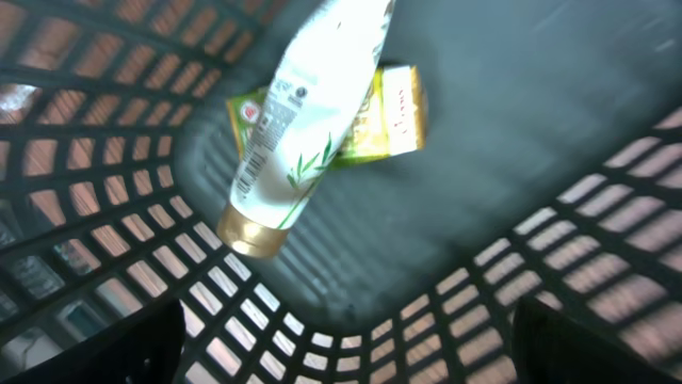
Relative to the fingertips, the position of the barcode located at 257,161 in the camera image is higher.
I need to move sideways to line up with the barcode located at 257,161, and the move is 2.1 inches to the left.
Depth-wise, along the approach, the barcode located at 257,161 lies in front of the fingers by 5.4 inches.
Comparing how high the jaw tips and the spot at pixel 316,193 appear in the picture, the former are lower.
